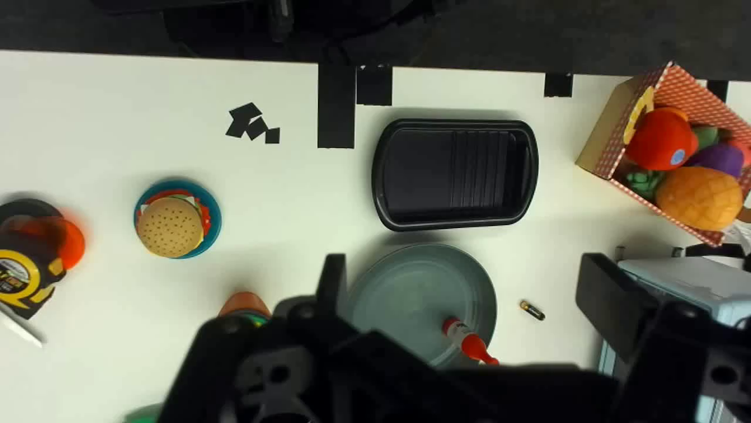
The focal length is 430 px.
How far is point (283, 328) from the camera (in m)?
0.114
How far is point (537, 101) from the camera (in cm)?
63.9
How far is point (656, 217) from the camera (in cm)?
76.0
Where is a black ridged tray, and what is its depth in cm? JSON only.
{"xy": [455, 173], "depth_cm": 62.0}
